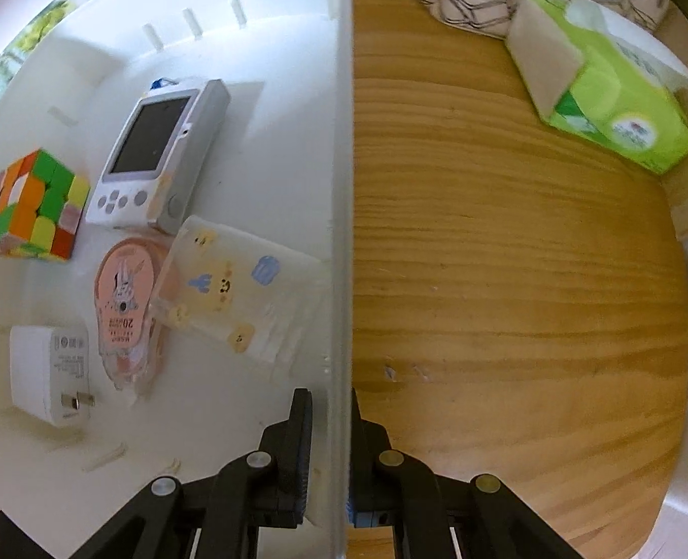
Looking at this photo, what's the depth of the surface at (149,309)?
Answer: 4.7 inches.
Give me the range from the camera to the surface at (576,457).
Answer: 4.1 inches.
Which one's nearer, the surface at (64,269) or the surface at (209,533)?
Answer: The surface at (209,533).
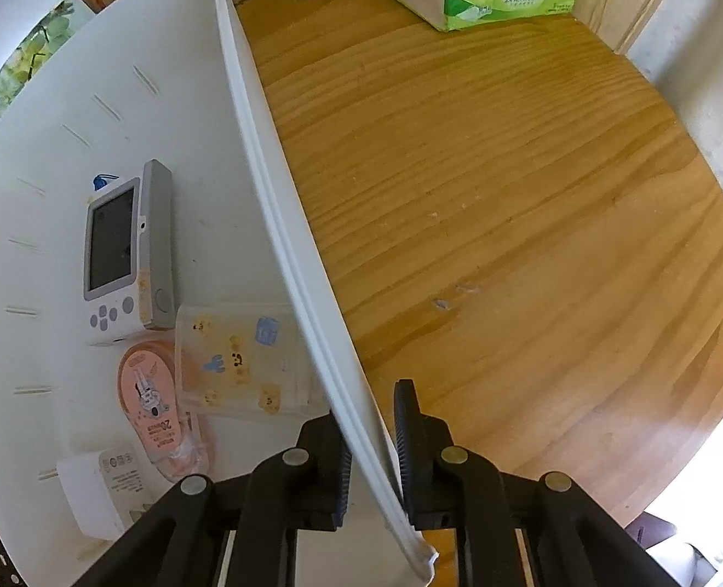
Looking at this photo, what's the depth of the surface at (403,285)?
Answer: 6.2 inches.
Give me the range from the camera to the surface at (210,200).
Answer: 6.4 inches.
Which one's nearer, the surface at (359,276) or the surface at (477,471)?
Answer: The surface at (477,471).
